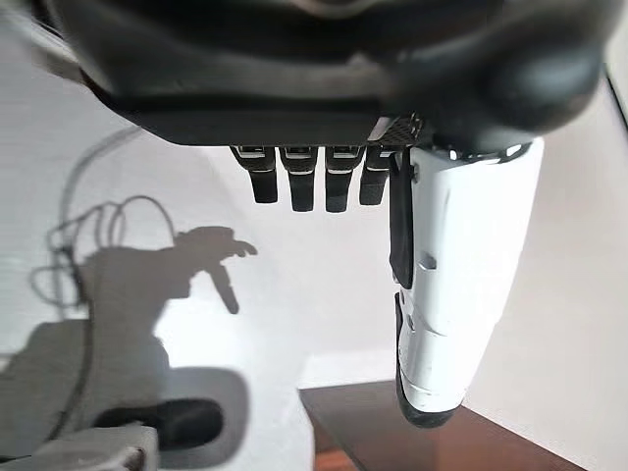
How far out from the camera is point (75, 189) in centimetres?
42.5

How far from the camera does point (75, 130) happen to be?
437 mm

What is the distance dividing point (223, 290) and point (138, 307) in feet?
0.36

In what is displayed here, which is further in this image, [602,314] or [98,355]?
[602,314]

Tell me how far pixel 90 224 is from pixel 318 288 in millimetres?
343

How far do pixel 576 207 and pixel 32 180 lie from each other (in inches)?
44.98

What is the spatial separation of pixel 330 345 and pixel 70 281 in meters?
0.38

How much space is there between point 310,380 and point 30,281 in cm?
39.9

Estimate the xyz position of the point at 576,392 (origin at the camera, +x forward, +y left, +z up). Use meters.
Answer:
(0.713, -0.575, -0.363)

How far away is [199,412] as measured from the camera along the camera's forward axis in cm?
43.5

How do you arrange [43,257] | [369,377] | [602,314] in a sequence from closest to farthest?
[43,257], [369,377], [602,314]

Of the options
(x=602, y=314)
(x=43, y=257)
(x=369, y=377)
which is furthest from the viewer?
(x=602, y=314)

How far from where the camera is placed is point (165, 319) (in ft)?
1.44

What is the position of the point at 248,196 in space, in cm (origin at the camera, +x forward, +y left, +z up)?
(52.6, 12.2, 5.7)

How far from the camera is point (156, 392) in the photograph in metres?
0.42

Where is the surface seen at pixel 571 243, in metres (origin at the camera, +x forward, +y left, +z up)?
(0.812, -0.639, -0.032)

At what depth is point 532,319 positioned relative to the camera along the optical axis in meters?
0.70

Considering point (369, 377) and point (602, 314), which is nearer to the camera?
point (369, 377)

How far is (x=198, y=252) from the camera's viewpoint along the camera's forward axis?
476 millimetres

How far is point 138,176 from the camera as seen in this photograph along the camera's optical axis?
461 millimetres

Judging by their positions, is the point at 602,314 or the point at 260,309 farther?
the point at 602,314

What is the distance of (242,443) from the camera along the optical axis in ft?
1.47

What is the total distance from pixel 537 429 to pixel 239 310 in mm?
652
